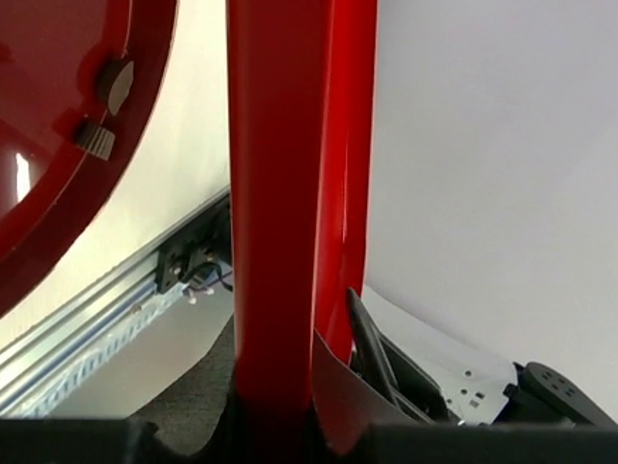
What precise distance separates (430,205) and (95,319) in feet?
1.722

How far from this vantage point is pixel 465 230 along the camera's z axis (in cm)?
82.8

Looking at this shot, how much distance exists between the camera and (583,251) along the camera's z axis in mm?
762

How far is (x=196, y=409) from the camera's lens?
77 millimetres

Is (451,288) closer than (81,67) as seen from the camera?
No

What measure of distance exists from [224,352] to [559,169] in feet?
2.347

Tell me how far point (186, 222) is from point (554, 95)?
46.7cm

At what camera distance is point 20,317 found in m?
0.376

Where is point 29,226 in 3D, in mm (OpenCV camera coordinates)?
(-168, -3, 325)

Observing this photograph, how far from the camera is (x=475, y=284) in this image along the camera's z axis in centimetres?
86.3

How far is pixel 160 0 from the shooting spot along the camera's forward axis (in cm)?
30.2

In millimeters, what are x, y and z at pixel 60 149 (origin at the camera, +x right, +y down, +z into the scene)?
(-145, -48, 317)

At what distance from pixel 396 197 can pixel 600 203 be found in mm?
273

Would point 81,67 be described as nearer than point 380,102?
Yes

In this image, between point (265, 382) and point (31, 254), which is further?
point (31, 254)

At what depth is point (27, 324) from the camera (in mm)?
388

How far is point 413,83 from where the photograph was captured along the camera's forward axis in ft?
2.490

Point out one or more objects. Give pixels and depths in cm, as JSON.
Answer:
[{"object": "red plate", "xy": [10, 224], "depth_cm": 31.0}]
